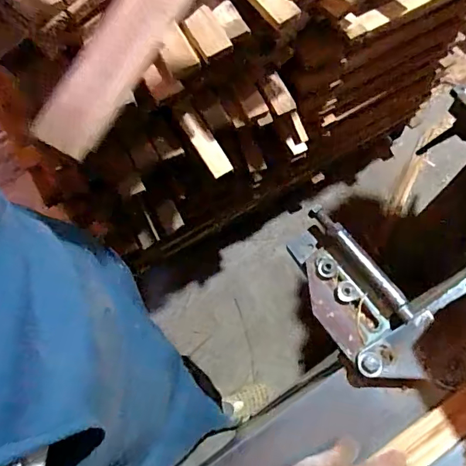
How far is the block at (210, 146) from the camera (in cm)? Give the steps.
Edge pixels: (185, 113), (225, 175)
Physical span ≈ 12.6 cm
Span in pixels = sqrt((225 - 185)^2 + (175 - 113)^2) = 74 px
Focal length ≈ 450 px
Distance from the camera = focal length * physical span / span in pixels = 450 * 12.6 / 74 = 76.6 cm
